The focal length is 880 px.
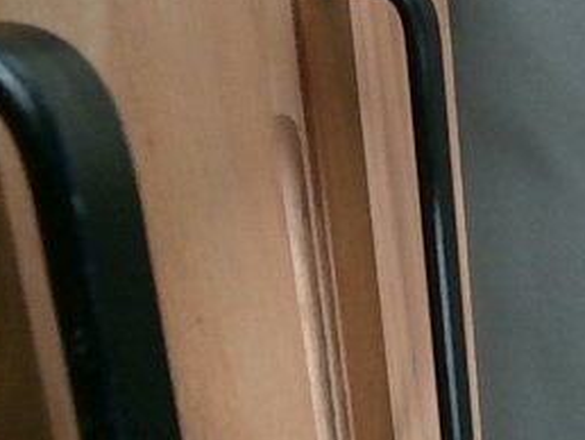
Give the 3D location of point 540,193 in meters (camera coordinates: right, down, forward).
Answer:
(0.108, -0.011, 0.372)

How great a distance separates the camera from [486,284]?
1.306 ft

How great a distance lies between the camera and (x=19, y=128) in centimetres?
11.1

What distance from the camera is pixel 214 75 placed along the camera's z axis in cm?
20.4

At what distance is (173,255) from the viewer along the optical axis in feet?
0.62

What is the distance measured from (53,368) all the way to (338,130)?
0.14m

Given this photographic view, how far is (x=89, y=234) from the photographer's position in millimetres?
112

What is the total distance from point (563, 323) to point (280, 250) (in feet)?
0.66

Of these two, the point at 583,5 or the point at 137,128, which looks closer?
the point at 137,128

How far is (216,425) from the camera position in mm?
205

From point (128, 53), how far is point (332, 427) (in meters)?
0.14

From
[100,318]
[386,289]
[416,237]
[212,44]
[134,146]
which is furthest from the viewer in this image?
[416,237]

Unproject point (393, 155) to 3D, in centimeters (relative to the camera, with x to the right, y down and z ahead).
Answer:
(3.5, -2.3, 30.6)

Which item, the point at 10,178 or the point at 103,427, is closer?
the point at 103,427

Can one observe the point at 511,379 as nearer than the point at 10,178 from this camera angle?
No

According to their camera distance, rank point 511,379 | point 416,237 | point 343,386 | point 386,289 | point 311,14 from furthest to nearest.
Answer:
point 511,379
point 416,237
point 386,289
point 343,386
point 311,14

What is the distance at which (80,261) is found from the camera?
11.2cm

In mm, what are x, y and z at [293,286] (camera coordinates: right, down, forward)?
(1, 18, 240)

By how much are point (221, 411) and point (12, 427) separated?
69mm

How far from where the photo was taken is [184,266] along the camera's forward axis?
19.4 cm

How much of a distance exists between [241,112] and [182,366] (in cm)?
6.2

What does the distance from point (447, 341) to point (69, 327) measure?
17.0cm

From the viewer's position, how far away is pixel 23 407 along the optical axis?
0.481 ft
